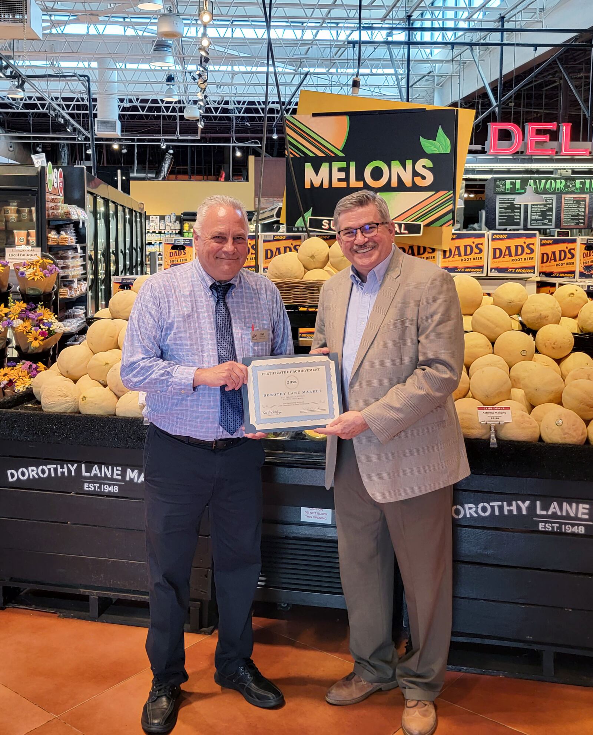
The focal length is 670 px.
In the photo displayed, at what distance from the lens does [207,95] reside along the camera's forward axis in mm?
18453

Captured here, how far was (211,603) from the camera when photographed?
3.05m

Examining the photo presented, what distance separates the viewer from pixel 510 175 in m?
12.3

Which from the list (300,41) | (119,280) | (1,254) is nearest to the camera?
(119,280)

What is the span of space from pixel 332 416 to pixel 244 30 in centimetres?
1408

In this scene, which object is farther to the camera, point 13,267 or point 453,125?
point 13,267

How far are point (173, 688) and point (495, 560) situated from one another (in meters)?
1.32

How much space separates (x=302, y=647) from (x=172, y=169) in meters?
25.3

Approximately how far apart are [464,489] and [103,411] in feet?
5.18

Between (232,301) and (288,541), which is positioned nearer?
(232,301)

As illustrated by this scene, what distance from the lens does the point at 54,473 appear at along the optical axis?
3021mm

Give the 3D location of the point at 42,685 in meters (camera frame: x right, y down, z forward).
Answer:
(-0.98, 1.22, 2.57)

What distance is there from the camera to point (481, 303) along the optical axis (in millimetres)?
3406

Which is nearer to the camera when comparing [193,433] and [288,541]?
[193,433]

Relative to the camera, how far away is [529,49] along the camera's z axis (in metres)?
12.7

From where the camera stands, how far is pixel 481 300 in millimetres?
3357

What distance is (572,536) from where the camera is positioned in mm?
2588

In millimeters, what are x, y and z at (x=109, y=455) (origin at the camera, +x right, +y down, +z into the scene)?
(-822, 390, 2955)

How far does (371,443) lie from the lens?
7.40 ft

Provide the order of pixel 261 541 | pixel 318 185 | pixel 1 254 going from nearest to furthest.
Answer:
pixel 261 541
pixel 318 185
pixel 1 254

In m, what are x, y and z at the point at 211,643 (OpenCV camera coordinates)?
(-0.37, 1.20, 2.91)

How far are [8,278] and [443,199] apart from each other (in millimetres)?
2490

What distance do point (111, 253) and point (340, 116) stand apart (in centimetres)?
1052
